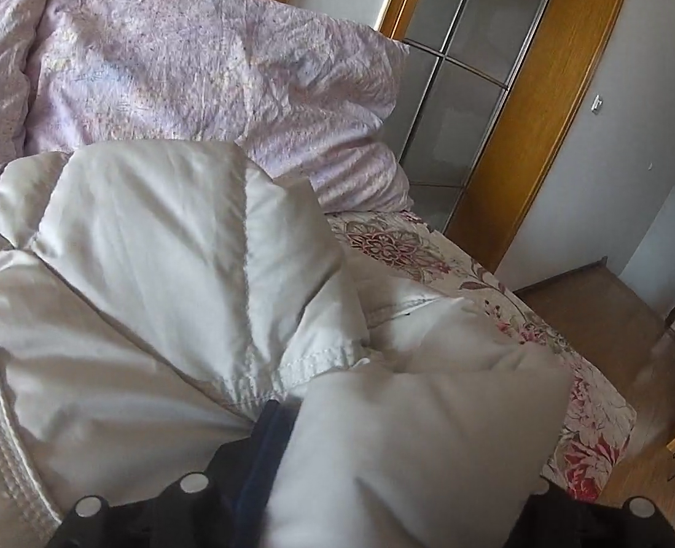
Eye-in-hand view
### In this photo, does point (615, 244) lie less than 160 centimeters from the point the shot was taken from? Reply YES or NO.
NO

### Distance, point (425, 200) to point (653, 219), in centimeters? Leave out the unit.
396.5

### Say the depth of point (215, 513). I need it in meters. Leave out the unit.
0.064

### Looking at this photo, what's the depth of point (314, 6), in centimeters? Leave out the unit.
53.3

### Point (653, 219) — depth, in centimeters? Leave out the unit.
341.9

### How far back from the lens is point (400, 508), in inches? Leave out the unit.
2.3

